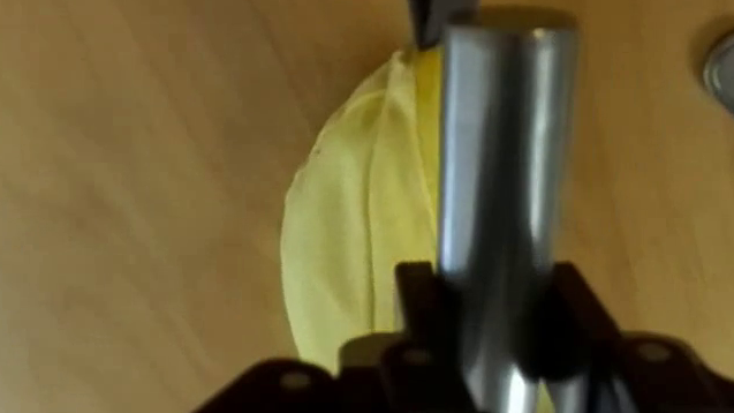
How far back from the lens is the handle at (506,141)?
14.4 centimetres.
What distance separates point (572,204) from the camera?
29.1 centimetres.
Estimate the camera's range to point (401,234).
23.5 centimetres.
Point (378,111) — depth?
22.3 centimetres.
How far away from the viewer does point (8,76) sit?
27.9 centimetres.
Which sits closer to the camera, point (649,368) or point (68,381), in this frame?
Point (649,368).
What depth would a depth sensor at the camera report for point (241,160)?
29.0 centimetres.
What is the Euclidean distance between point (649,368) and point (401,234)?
11.6 centimetres.
